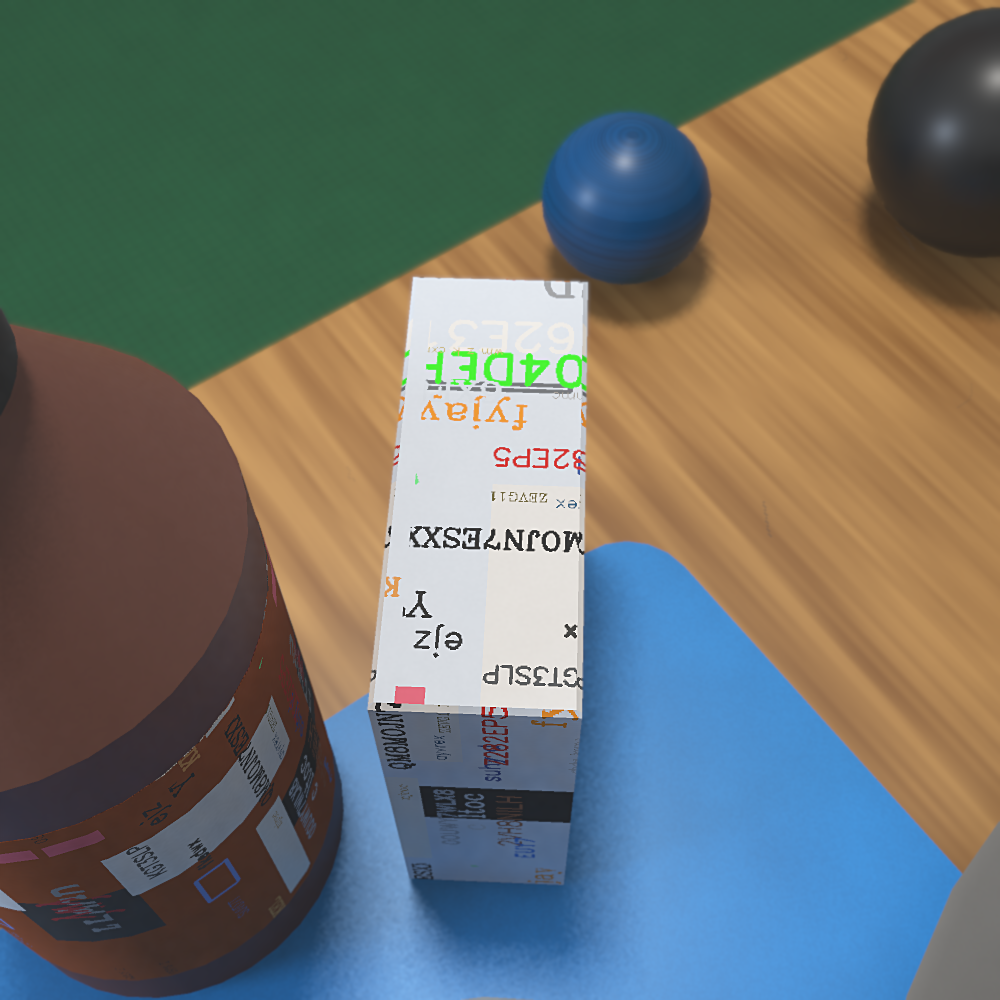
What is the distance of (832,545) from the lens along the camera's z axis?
0.28 m

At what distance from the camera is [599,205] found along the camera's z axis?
293 millimetres

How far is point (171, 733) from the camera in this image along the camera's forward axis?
0.516ft

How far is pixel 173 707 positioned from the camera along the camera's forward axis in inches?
6.05

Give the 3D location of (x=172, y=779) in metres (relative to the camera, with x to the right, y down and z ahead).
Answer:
(-0.041, 0.035, 0.165)

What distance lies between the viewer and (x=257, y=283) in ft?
4.67

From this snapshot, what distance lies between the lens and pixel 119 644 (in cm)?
14.6

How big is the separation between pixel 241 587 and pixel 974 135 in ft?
0.67

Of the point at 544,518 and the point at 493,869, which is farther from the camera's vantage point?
the point at 493,869

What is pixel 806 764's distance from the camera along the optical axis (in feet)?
0.84

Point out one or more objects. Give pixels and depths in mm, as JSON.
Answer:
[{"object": "ball", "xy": [626, 198], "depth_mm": 291}]

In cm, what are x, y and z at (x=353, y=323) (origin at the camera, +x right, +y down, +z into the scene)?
(-3.5, -4.3, 31.7)

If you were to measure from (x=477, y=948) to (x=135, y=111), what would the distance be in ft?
4.92

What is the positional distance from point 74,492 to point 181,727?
0.111 feet

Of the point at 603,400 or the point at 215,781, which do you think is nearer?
the point at 215,781

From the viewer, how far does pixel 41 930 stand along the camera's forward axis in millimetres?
194

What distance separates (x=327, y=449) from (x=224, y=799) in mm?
128

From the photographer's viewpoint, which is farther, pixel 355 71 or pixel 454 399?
pixel 355 71
